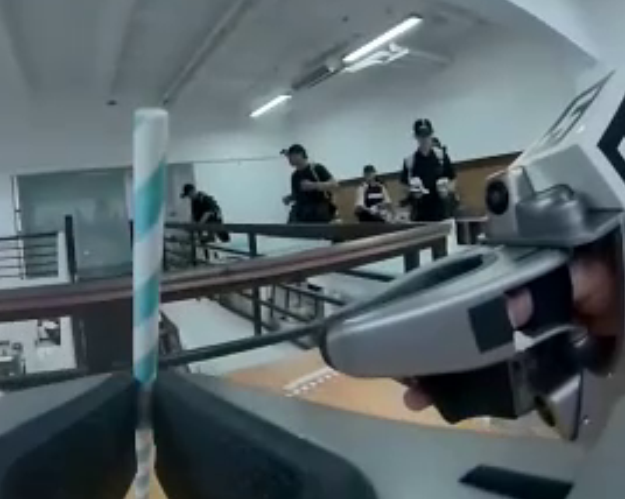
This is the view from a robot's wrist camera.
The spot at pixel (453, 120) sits 544.3 cm from the camera.
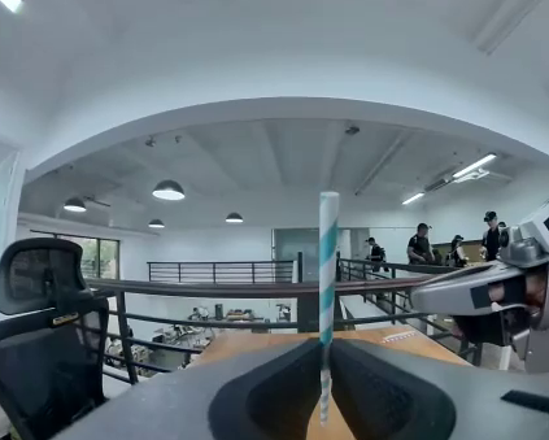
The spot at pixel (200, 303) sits 679.7 cm from the camera.
